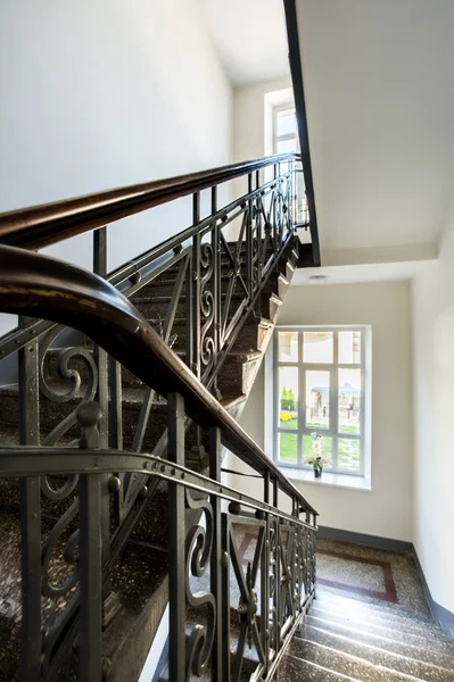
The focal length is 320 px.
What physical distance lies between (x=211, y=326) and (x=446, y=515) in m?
2.51

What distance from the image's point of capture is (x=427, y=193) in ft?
7.83

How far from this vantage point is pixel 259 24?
369 cm

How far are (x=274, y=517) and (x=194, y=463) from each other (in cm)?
40

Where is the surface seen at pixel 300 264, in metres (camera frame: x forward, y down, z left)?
(3.11, -0.74, -0.71)

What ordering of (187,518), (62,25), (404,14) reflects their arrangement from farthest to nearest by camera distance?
1. (62,25)
2. (404,14)
3. (187,518)

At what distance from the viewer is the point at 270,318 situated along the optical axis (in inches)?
81.0

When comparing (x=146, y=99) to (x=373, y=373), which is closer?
(x=146, y=99)

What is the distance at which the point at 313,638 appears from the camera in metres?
1.86

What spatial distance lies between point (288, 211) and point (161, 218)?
45.8 inches

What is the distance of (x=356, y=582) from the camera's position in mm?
3443

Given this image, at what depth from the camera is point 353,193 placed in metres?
2.47

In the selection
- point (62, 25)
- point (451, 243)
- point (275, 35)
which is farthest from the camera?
point (275, 35)

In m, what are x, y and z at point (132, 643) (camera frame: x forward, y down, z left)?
(0.70, 0.66, 0.20)

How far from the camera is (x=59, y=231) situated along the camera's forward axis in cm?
62

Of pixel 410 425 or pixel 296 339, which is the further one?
pixel 296 339

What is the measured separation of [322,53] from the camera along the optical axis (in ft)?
5.89

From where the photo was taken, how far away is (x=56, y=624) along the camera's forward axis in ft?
1.89

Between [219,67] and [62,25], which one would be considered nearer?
[62,25]

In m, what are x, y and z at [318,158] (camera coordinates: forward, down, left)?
(2.27, -1.29, -0.64)

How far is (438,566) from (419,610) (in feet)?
2.52

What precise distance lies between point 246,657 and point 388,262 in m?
2.93

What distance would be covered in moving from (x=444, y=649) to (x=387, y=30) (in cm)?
348
